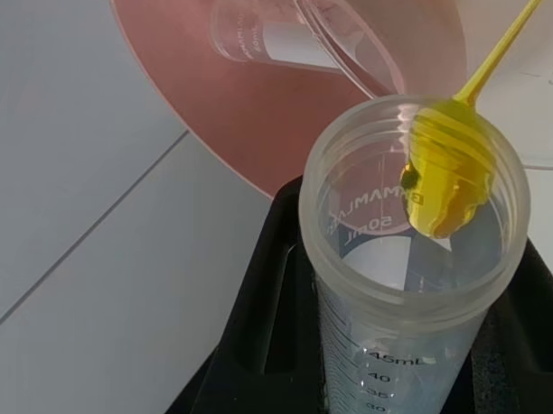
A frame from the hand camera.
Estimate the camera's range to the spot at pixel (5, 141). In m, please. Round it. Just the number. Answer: 0.32
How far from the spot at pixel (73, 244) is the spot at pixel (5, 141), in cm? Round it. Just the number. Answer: 11
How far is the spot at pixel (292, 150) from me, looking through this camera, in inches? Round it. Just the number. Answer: 11
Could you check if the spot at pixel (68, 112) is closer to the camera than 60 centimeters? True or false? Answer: true
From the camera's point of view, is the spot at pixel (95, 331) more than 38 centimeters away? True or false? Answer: true
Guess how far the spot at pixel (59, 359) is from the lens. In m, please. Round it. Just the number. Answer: 0.46
